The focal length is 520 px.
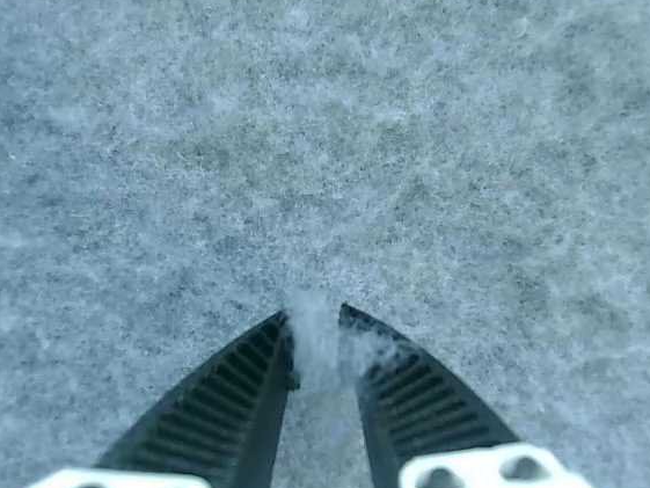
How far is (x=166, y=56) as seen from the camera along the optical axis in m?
0.146

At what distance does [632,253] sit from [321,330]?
8.1 centimetres

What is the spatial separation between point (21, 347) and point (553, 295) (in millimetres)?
139

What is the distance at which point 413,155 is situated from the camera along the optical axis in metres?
0.138

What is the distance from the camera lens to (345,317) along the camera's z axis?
123 mm

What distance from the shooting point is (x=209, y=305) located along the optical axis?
138 millimetres

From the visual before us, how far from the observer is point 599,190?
0.133 metres

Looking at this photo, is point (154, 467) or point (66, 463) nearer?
point (154, 467)

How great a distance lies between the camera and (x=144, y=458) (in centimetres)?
8.1

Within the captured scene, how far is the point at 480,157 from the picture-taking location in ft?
0.448

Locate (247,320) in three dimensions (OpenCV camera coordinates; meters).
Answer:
(-0.020, 0.020, 0.137)

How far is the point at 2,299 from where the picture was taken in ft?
0.466

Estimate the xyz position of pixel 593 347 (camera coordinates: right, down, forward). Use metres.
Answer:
(0.067, 0.026, 0.130)

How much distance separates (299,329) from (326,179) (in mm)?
40

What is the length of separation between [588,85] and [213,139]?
0.100 m

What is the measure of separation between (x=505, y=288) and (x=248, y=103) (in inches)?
3.29

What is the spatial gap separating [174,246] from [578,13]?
124 millimetres

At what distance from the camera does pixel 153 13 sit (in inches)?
5.79

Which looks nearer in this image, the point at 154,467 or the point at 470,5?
the point at 154,467

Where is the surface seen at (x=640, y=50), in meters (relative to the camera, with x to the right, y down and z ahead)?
(0.082, -0.051, 0.136)
